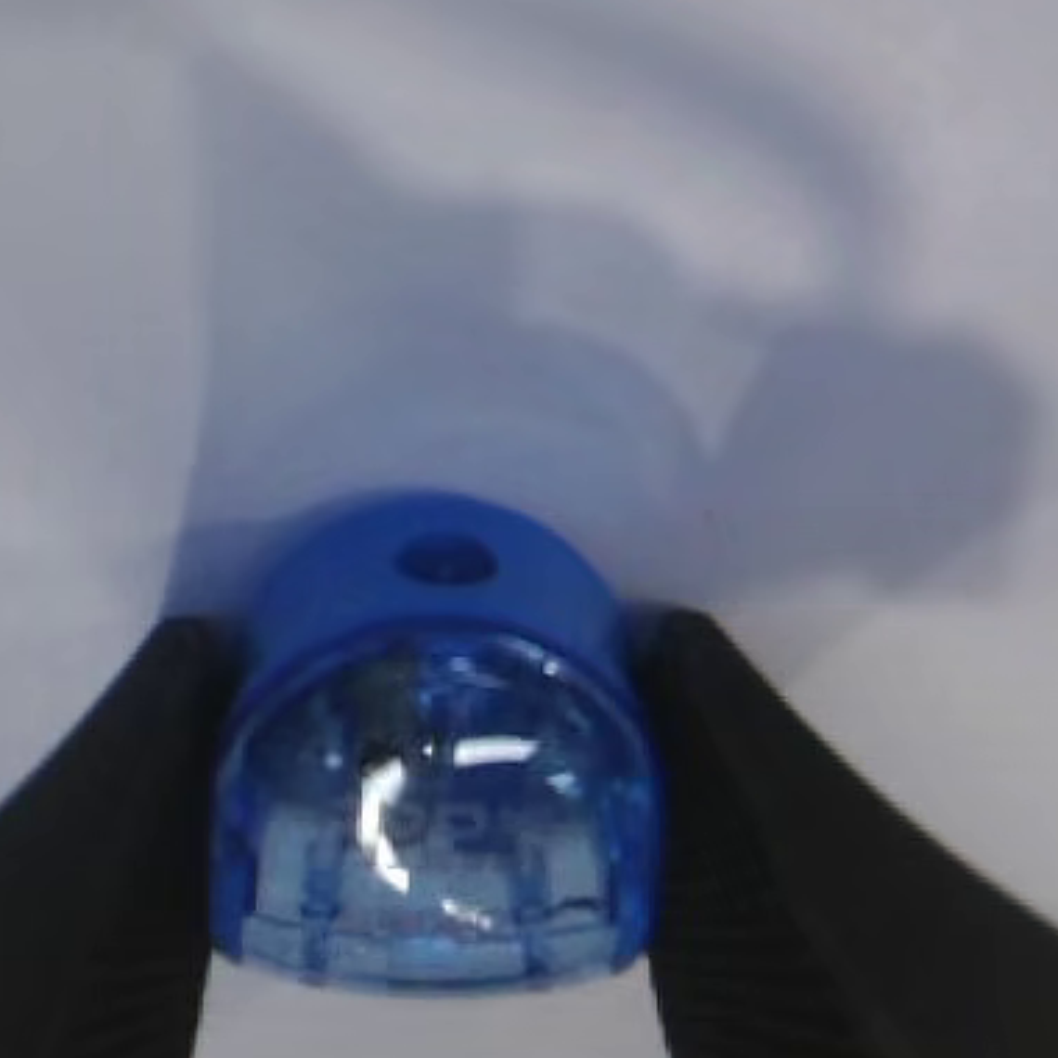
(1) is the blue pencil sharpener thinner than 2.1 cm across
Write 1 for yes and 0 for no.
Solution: 0
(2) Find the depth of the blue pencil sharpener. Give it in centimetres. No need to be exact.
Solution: around 10 cm
